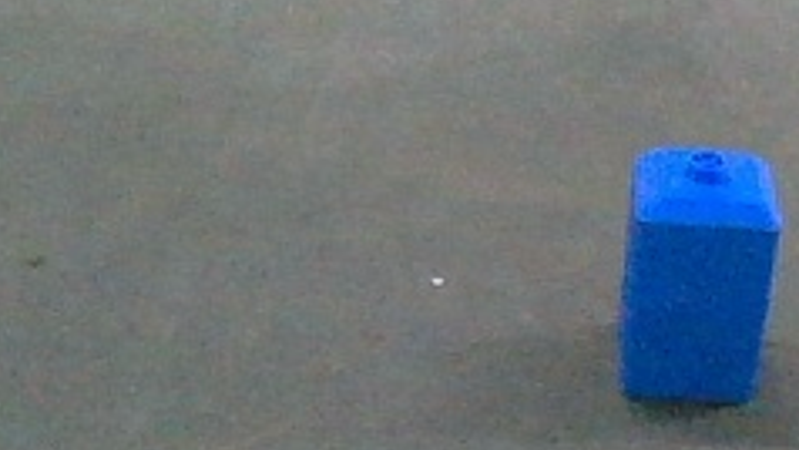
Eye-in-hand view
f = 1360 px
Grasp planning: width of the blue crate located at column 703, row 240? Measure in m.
0.046
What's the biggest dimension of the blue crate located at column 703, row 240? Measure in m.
0.083
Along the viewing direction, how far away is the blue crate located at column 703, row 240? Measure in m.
0.419
